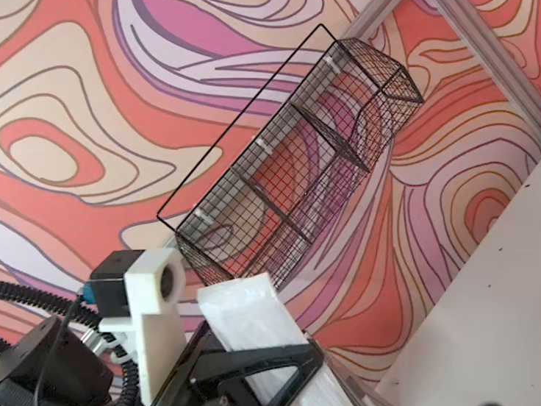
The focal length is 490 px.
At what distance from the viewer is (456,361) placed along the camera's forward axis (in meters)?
0.682

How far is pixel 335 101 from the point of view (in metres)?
0.764

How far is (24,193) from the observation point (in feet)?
2.355

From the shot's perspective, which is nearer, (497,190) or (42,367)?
(42,367)

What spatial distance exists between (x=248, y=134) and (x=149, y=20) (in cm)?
20.1

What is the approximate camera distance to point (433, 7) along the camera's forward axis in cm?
77.1

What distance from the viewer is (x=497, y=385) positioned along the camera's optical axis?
60.1cm

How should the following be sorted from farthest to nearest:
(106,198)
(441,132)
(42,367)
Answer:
1. (441,132)
2. (106,198)
3. (42,367)

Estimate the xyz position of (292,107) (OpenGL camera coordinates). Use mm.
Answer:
(36, 136, -733)

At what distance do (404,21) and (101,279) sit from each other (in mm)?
627

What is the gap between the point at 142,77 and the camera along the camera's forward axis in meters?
0.718

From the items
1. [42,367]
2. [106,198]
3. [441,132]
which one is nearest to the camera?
[42,367]

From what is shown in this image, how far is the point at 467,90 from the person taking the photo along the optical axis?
804 millimetres

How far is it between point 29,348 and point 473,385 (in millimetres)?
513

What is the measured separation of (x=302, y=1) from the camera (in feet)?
2.423

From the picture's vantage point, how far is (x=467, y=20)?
76.7cm

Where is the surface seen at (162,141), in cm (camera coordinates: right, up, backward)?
(-14.7, 8.6, -73.7)

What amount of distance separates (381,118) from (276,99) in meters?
0.175

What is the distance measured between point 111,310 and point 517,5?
0.672m

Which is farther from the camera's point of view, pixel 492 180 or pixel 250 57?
pixel 492 180

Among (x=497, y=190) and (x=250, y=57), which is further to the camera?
(x=497, y=190)

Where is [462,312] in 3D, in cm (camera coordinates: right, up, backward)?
(29.4, -15.2, -72.8)

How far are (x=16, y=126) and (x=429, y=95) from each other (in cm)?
60.6
